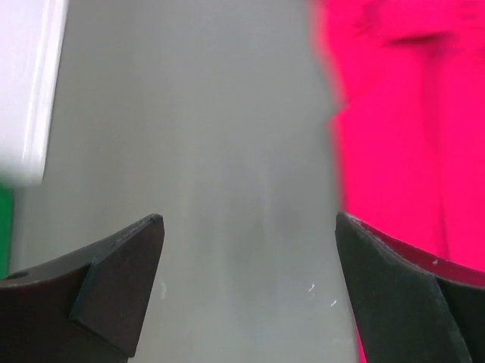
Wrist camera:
- How far is the red cloth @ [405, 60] from the end effector fingertips?
- 22.6 centimeters
